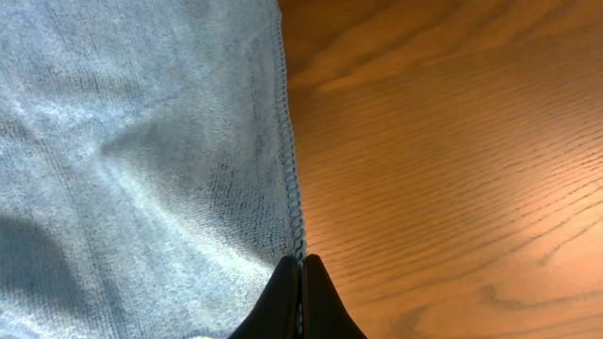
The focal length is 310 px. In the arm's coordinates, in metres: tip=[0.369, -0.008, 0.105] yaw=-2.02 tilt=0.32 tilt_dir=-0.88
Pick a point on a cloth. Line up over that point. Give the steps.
Cloth: pixel (152, 226)
Spot straight below the gripper: (275, 196)
Gap right in the image ~ -0.081 m
Gap up in the image ~ -0.017 m
Image right, in the arm's axes = (cos(yaw), sin(yaw)) = (cos(-2.02), sin(-2.02)) = (-0.434, -0.901)
Image up, in the arm's axes = (-sin(yaw), cos(yaw)) = (0.901, -0.434)
Move = gap right * image right + gap up * image up = -0.081 * (-0.434, -0.901) + (-0.017) * (0.901, -0.434) = (0.020, 0.080) m
Goal = tip + move = (0.369, -0.008) + (0.020, 0.080) = (0.389, 0.072) m
Distance to move = sqrt(0.020**2 + 0.080**2) = 0.082 m
Lined up before moving (within 0.02 m)? 0.082 >= 0.02, so no
